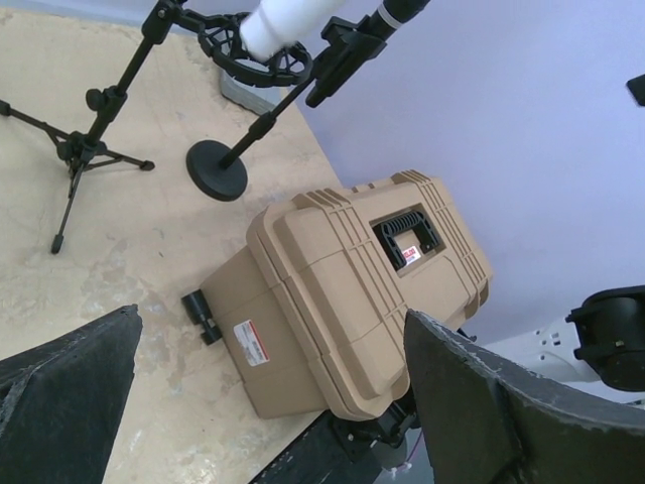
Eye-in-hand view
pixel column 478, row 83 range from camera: 78.7 cm
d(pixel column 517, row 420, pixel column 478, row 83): 81.3 cm
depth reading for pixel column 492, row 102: 78.1 cm
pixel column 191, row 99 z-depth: 74.0 cm
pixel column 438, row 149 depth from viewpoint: 85.2 cm
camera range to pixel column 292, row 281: 44.7 cm
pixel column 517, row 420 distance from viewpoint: 7.7 cm
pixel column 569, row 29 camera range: 69.8 cm
